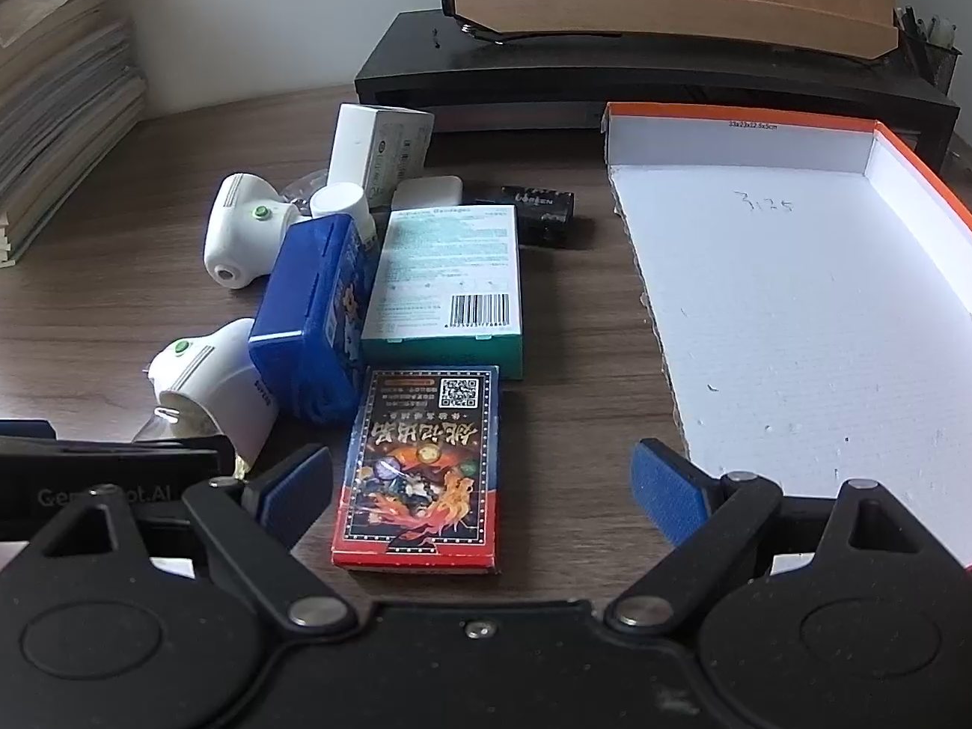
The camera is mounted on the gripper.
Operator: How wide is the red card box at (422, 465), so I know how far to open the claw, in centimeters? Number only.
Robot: 6
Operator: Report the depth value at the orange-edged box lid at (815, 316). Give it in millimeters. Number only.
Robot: 262
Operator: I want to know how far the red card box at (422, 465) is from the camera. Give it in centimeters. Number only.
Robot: 20
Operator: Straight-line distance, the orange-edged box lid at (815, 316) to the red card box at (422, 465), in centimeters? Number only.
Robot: 22
